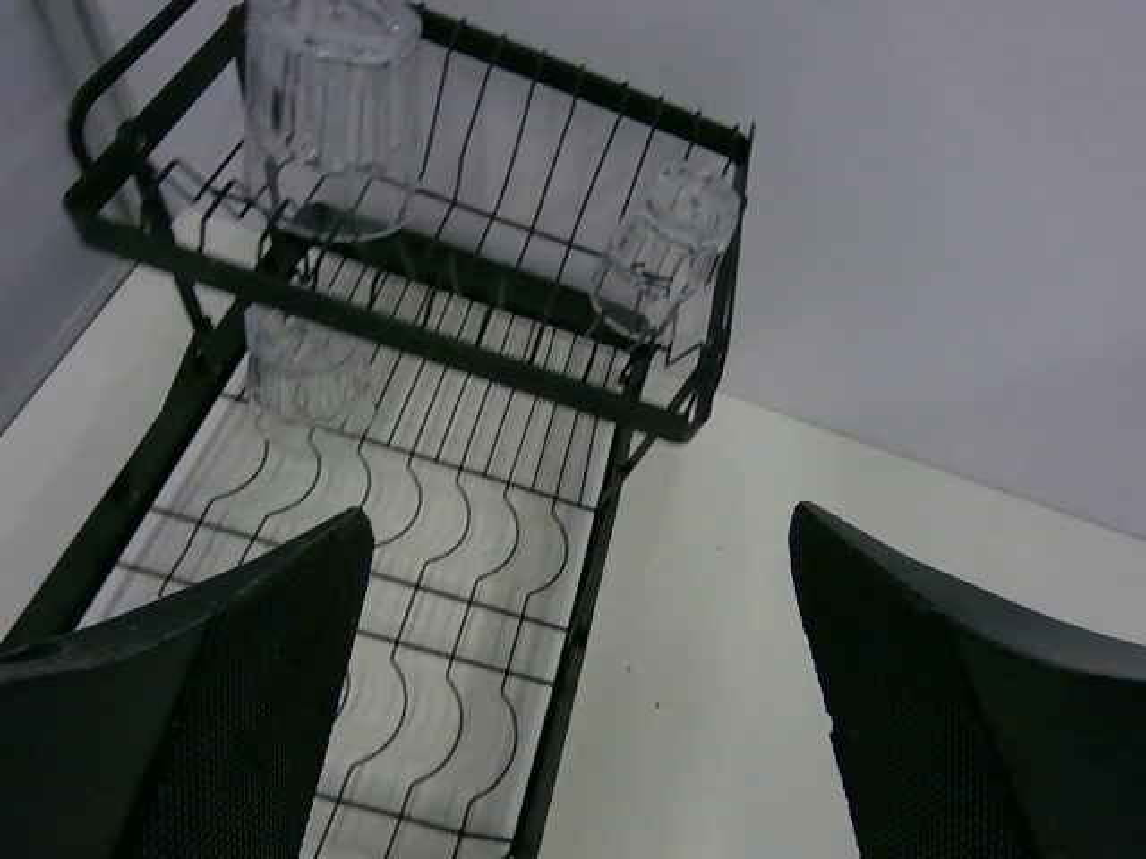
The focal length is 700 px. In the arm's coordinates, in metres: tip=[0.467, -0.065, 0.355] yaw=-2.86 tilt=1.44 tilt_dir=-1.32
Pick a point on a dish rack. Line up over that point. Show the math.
Dish rack: at (495, 439)
Where the gripper would land: (439, 744)
Gap right in the picture ≈ 0.017 m
Gap up in the picture ≈ 0.210 m
Picture right, in the arm's axes = (cos(yaw), sin(yaw)) = (cos(-2.86), sin(-2.86)) = (-0.961, -0.278)
Picture up, in the arm's axes = (-sin(yaw), cos(yaw)) = (0.278, -0.961)
Move = gap right × picture right + gap up × picture up = 0.017 × (-0.961, -0.278) + 0.210 × (0.278, -0.961) = (0.042, -0.207) m
Target = tip + move = (0.467, -0.065) + (0.042, -0.207) = (0.509, -0.272) m
Length of the move = √(0.042² + (-0.207)²) = 0.211 m
Lined up before moving (within 0.02 m)? 0.211 ≥ 0.02, so no
